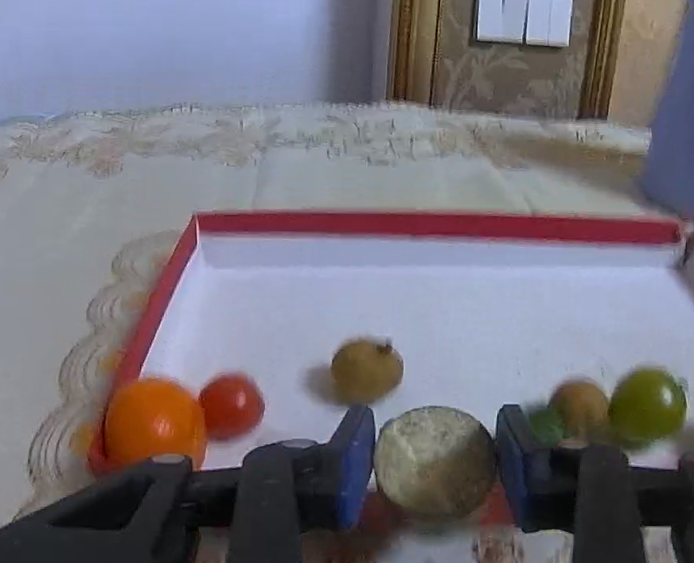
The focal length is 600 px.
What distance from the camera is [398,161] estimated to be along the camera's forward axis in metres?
0.502

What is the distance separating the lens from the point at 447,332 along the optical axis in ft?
0.959

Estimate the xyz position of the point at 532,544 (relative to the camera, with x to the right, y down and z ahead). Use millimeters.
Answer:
(64, 95, 190)

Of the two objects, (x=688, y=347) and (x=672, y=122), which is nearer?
(x=688, y=347)

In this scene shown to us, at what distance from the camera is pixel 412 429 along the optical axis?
0.138 metres

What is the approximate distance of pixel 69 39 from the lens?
788 millimetres

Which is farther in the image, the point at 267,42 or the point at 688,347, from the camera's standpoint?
the point at 267,42

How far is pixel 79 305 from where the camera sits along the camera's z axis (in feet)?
1.026

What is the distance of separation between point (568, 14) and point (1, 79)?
916 millimetres

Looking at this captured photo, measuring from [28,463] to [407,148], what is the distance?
1.366ft

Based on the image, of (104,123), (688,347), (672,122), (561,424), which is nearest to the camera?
(561,424)

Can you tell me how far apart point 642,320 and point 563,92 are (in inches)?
29.00

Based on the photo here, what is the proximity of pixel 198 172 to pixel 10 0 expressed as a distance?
1.919 ft

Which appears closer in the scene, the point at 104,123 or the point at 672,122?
the point at 672,122

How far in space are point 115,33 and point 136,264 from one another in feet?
2.043

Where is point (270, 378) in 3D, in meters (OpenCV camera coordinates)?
(-0.035, 0.043, 0.265)

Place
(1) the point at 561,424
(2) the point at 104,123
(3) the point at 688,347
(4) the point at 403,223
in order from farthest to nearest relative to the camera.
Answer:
(2) the point at 104,123 → (4) the point at 403,223 → (3) the point at 688,347 → (1) the point at 561,424

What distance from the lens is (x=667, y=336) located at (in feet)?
0.944

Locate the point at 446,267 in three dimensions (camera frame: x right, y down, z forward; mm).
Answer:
(58, -8, 341)

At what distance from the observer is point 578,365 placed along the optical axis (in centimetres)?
27.1

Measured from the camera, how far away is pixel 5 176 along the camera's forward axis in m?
0.471

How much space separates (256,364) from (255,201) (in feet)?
0.597

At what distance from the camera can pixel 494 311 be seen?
308 mm
